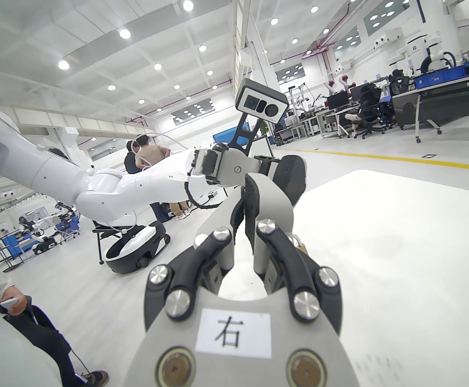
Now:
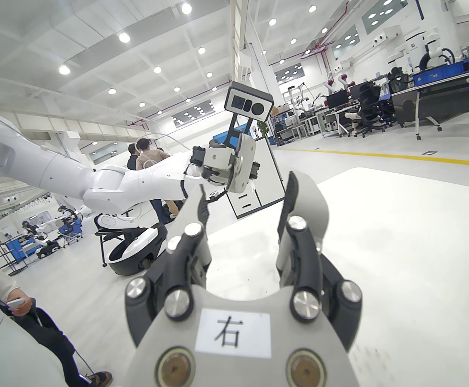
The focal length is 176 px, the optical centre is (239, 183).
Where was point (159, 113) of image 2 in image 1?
[158, 110]
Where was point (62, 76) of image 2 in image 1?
[61, 70]
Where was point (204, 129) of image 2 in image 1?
[204, 128]
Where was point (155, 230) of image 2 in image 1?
[153, 228]
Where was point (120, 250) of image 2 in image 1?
[118, 248]
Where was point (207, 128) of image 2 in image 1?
[207, 127]
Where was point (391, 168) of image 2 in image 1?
[390, 170]
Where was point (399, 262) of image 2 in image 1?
[408, 269]
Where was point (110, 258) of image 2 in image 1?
[107, 256]
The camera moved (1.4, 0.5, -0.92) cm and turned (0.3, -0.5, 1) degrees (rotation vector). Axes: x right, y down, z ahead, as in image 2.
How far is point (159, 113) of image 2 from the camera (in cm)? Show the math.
In image 1: (158, 110)
Lens distortion: small
Without the rotation = (158, 110) rotated by (-0.3, 0.5, -1) degrees = (159, 113)
Shift in x = 159 - 159 = 0 px, too small to triangulate
Estimated depth: about 706.4 cm
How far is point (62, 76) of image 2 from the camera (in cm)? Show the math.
In image 1: (61, 70)
Lens distortion: too large to triangulate
Estimated depth: about 338.3 cm
